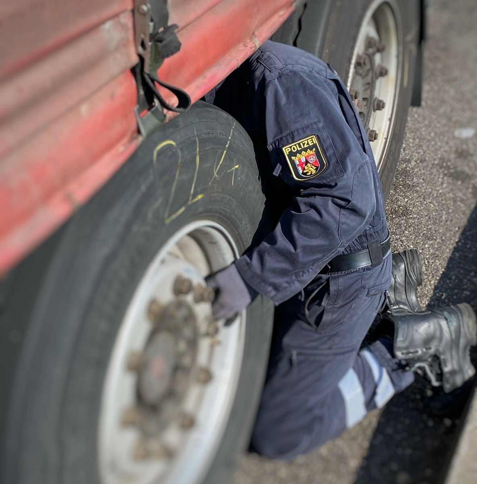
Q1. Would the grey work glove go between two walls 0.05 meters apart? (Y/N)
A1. N

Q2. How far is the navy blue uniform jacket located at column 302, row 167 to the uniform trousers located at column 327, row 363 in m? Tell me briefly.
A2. Best guess: 0.45 meters.

